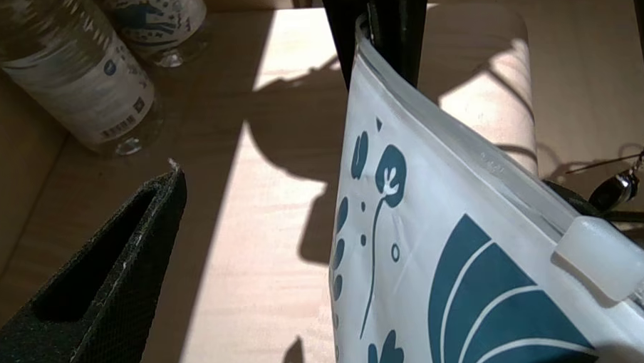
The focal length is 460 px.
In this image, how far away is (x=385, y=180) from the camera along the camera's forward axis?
0.381 ft

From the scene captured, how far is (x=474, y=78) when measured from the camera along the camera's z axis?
0.333 meters

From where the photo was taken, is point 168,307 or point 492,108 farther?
point 492,108

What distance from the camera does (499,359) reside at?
0.076m

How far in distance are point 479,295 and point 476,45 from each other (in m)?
0.305

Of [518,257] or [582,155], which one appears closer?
[518,257]

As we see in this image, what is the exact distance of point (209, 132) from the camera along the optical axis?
13.75 inches

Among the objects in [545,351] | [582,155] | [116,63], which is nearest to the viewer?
[545,351]

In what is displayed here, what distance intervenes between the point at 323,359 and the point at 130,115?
209 mm

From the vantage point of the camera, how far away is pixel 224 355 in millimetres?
262

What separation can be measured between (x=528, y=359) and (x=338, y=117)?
0.901ft

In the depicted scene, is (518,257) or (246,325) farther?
(246,325)

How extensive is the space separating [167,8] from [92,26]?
0.078 m

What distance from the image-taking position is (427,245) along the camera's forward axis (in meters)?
0.097

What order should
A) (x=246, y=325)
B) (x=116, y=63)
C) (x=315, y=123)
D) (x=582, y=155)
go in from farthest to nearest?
(x=582, y=155)
(x=315, y=123)
(x=116, y=63)
(x=246, y=325)

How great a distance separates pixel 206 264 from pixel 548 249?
0.831ft

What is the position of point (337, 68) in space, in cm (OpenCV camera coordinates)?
(1.2, -8.6, 35.9)

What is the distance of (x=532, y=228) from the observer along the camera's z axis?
72mm

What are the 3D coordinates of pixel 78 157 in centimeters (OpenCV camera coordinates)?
(-18.9, -1.9, 36.0)

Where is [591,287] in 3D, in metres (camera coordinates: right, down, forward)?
(0.038, 0.015, 0.063)

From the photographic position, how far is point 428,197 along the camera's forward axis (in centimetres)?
9.7

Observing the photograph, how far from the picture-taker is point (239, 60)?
15.06 inches

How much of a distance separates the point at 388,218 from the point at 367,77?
4.3 cm
